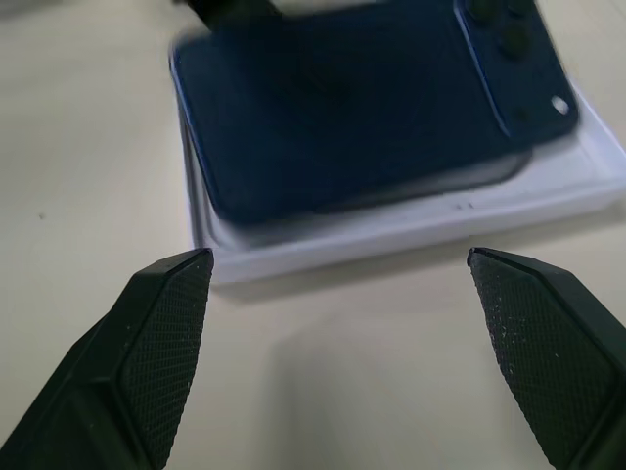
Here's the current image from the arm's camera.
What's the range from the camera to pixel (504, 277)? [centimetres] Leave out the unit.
8.6
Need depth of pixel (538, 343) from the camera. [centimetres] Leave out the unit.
7.2
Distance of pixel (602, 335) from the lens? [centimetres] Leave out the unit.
6.0
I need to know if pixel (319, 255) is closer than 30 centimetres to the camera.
Yep
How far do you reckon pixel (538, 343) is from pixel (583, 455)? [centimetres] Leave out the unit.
1.9
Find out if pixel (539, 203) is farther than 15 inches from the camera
Nope
